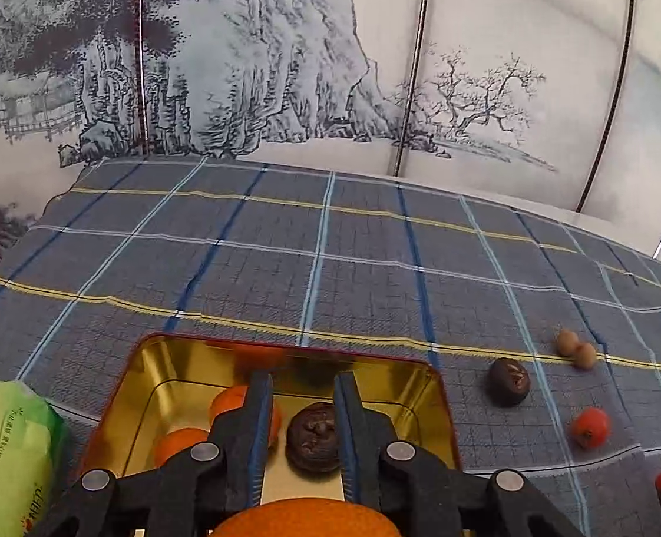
In this image, which is closer: the surface at x=68, y=393 or the painted folding screen at x=306, y=37? -> the surface at x=68, y=393
By what amount is the surface at x=473, y=132 deeper than the dark fruit at x=314, y=437? Use millimetres. -> approximately 490 mm
From the camera's point of view, is the surface at x=44, y=332 or the red toffee tin at x=432, y=414 farther away? -> the surface at x=44, y=332
